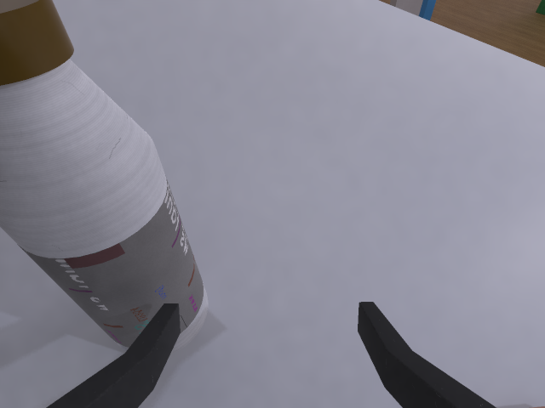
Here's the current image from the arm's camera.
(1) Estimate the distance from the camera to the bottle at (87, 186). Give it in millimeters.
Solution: roughly 88 mm
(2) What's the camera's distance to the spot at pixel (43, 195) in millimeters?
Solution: roughly 84 mm
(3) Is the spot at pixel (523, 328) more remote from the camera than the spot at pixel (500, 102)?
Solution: no
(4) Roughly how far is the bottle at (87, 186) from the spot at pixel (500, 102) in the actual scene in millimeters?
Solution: roughly 390 mm
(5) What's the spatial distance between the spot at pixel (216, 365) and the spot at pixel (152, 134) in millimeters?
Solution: roughly 223 mm
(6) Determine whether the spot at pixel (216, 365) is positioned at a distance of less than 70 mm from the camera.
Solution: no
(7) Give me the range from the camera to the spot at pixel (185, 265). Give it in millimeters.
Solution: roughly 141 mm
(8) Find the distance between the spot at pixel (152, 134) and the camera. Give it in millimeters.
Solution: roughly 305 mm
